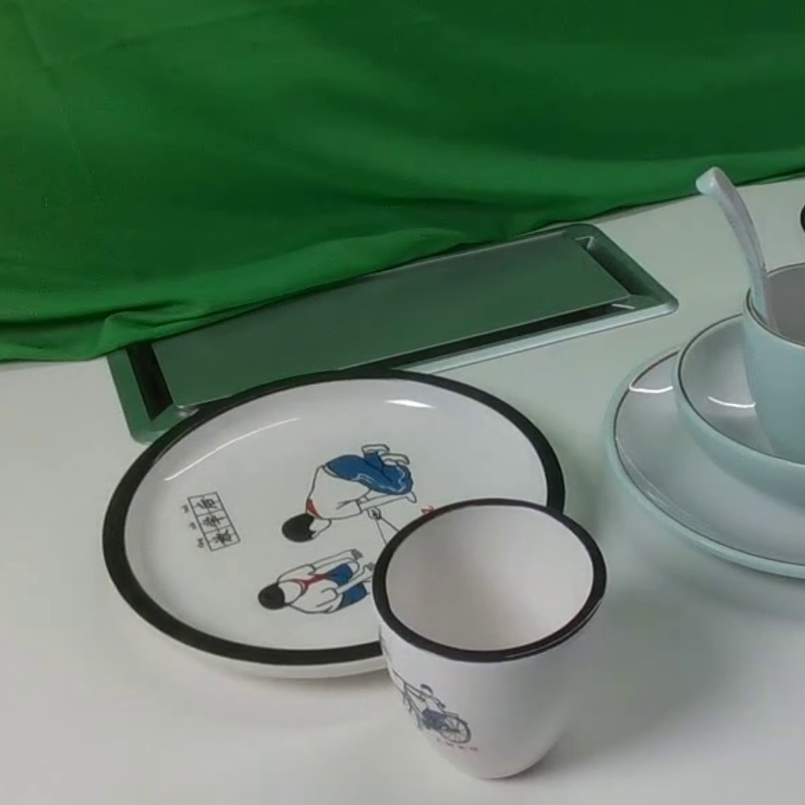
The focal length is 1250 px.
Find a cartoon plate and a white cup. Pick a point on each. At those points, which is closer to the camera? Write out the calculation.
Cartoon plate: at (266, 498), depth: about 55.8 cm
White cup: at (493, 567), depth: about 44.9 cm
Comparison: 44.9 < 55.8
Closer: white cup
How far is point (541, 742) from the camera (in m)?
0.424
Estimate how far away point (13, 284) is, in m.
0.658
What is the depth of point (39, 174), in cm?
63.9
